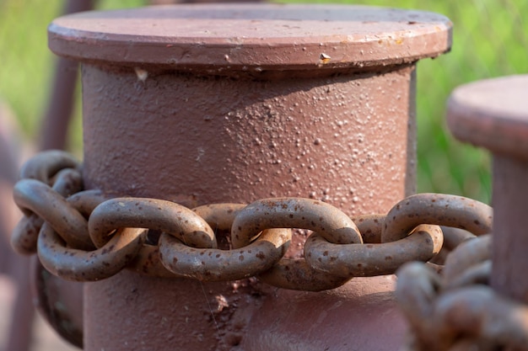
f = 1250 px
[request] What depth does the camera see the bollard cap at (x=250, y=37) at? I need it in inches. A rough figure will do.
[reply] Close to 38 inches.
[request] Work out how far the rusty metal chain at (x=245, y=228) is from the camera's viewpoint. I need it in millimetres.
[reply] Somewhere near 948 millimetres.
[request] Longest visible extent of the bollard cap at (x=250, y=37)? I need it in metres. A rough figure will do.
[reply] Estimated 0.32 metres.
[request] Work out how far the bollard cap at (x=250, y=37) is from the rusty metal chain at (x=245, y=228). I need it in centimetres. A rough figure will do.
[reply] I get 15 centimetres.
